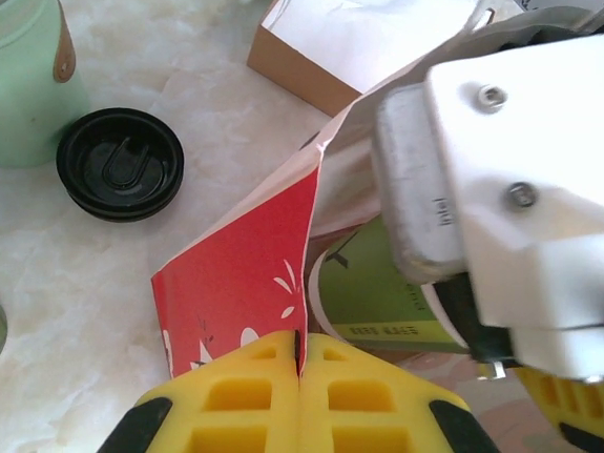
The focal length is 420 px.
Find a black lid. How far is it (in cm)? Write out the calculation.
Position in the image: (119, 156)
Endpoints: (120, 108), (120, 221)
Size in the image = 221 − 108 = 113 px
Physical size ≈ 9.0 cm
Depth = focal length × physical size ÷ size in the image = 420 × 9.0 ÷ 113 = 33.5 cm
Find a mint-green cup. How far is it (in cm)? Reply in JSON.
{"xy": [27, 93], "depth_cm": 25.4}
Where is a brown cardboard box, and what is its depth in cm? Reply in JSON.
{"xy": [279, 63], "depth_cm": 38.9}
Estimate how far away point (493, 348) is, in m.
0.14
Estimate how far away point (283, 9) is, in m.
0.39
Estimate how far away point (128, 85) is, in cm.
36.9
